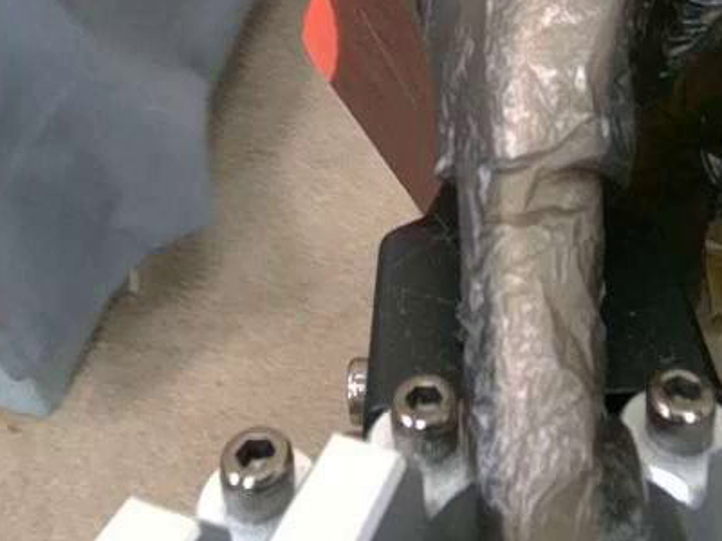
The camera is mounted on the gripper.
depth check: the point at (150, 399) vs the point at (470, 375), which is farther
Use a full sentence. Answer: Between the point at (150, 399) and the point at (470, 375), the more distant from the lens is the point at (150, 399).
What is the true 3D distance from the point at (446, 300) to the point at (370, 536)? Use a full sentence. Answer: The point at (446, 300) and the point at (370, 536) sit about 4.1 cm from each other.
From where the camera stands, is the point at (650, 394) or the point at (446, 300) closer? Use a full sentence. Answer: Measured from the camera, the closer of the point at (650, 394) and the point at (446, 300) is the point at (650, 394).
